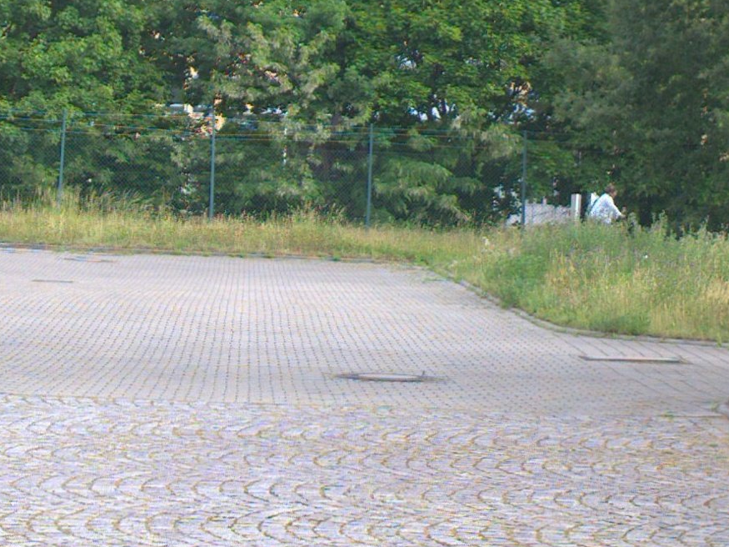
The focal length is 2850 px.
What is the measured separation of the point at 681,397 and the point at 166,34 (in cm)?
4888

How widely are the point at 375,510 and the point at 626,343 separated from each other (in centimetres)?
1440

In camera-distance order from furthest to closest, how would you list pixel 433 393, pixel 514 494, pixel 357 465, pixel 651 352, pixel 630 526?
pixel 651 352
pixel 433 393
pixel 357 465
pixel 514 494
pixel 630 526

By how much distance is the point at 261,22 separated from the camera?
2696 inches

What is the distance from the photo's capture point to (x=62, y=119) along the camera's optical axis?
66.0 m

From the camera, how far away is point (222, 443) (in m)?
15.4

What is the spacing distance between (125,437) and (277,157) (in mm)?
52917

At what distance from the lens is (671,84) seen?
53.3 meters

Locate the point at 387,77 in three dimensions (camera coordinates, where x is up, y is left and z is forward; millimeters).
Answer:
(4512, -534, 66197)

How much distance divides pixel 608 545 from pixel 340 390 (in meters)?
8.19

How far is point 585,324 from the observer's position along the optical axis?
94.0 feet

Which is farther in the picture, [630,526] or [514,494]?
[514,494]

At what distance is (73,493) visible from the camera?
12683mm

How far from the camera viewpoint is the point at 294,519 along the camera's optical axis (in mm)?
12197

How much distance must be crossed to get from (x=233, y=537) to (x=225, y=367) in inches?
417

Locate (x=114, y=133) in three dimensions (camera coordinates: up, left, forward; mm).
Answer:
(3299, 5938, 67561)

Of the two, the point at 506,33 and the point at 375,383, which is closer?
the point at 375,383

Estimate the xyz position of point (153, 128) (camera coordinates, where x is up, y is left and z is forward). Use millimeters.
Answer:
(3426, 5032, 68033)

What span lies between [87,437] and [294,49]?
51260 millimetres

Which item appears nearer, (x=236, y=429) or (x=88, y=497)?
(x=88, y=497)

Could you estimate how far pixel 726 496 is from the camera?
13.7 meters

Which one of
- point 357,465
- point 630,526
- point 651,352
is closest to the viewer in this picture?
point 630,526

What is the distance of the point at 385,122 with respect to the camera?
231 feet
